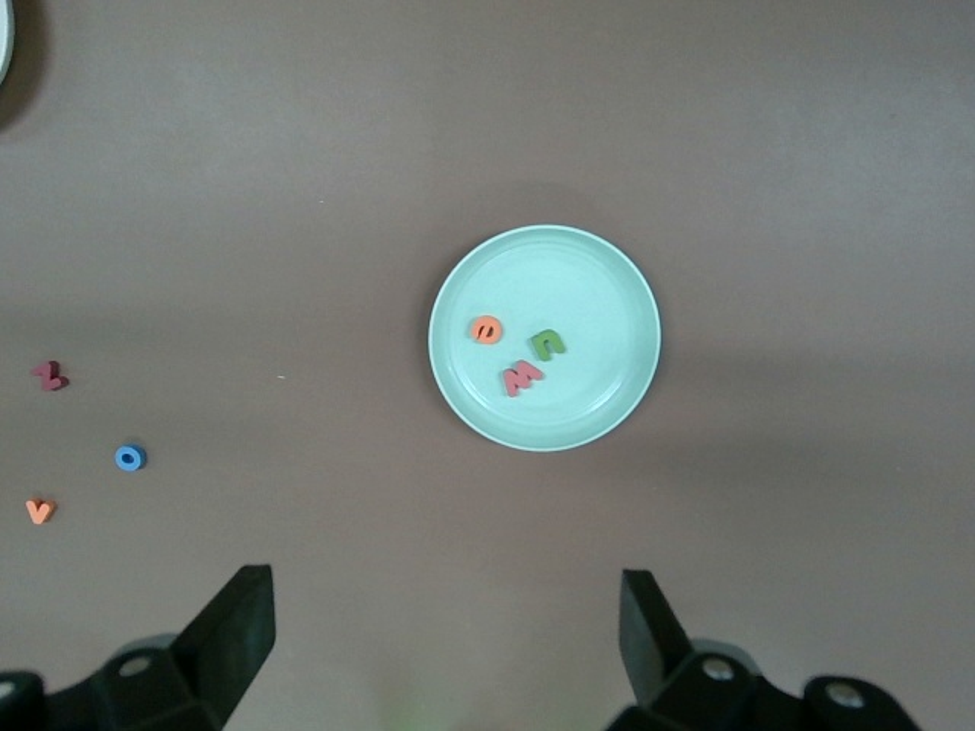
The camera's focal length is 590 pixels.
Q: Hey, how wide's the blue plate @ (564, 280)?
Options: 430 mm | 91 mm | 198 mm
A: 198 mm
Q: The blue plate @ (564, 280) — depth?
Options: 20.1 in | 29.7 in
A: 20.1 in
